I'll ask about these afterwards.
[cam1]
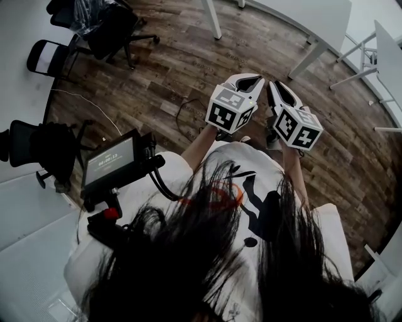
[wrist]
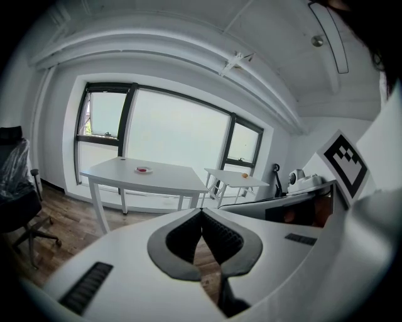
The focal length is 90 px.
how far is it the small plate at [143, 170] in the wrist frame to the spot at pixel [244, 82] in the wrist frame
Roughly 152.9 centimetres
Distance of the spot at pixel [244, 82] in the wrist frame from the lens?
Roughly 95.7 centimetres
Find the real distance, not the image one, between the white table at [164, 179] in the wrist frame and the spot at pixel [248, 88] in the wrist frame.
Roughly 156.0 centimetres
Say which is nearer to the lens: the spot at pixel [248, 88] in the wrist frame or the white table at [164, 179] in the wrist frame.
The white table at [164, 179] in the wrist frame
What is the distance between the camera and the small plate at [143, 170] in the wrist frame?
Roughly 67.4 centimetres
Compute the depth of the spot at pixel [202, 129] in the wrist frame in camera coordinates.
Roughly 153.7 centimetres
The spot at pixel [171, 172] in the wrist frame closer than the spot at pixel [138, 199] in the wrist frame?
Yes
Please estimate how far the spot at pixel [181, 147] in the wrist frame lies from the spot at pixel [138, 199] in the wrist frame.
Roughly 105.4 centimetres
